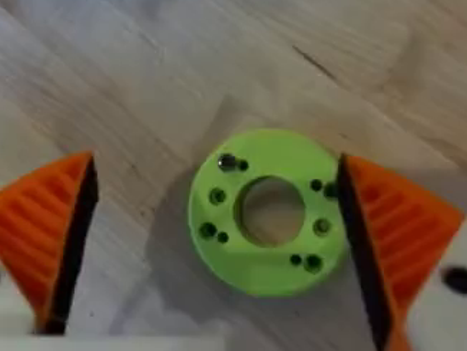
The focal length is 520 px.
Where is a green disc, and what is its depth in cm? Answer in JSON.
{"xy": [265, 152], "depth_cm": 28.1}
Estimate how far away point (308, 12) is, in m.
0.30
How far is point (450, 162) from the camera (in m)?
0.28
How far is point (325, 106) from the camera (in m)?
0.29
